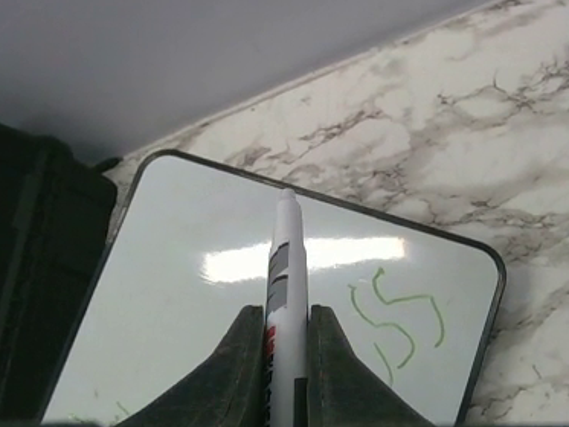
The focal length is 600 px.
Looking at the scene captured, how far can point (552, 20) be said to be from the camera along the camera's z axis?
1.659 feet

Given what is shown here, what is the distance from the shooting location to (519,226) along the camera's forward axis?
0.456 metres

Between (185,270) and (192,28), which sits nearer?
(185,270)

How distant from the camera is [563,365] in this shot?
0.396m

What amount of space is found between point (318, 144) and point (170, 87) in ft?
0.706

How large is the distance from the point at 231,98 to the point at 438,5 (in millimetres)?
279

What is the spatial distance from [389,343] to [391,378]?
0.98 inches

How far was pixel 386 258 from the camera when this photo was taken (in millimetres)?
441

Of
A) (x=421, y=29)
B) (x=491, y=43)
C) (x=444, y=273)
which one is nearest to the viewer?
(x=444, y=273)

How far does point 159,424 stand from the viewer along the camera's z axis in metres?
0.081

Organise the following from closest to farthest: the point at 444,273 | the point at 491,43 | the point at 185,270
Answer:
the point at 444,273
the point at 185,270
the point at 491,43

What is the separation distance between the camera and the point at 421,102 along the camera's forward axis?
1.855 ft

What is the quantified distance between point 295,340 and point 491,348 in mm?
354

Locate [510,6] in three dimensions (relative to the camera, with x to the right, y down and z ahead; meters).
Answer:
(0.205, -0.188, 0.540)

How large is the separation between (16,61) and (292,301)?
684 millimetres

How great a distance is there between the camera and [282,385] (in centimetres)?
11.1

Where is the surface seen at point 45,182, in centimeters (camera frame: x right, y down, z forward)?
(-29.3, -3.8, 75.3)

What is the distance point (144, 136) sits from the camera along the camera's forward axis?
0.844 m

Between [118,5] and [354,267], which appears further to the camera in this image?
[118,5]

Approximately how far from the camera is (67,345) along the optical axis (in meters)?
0.478

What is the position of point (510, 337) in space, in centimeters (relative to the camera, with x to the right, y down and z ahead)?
(16.6, 9.1, 42.8)

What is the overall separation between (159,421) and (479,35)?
544 millimetres

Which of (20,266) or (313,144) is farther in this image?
(20,266)
